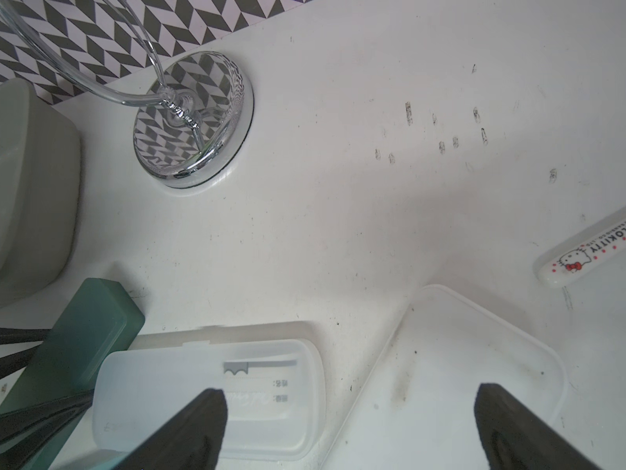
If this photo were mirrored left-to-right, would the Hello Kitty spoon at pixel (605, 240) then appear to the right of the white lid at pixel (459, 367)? No.
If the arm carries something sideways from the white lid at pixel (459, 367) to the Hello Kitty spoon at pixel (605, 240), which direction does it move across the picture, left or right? Right.
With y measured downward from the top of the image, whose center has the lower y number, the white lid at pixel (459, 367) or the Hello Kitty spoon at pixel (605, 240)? The Hello Kitty spoon.
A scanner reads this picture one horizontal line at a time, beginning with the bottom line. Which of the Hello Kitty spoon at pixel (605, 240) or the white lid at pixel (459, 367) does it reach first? The white lid.
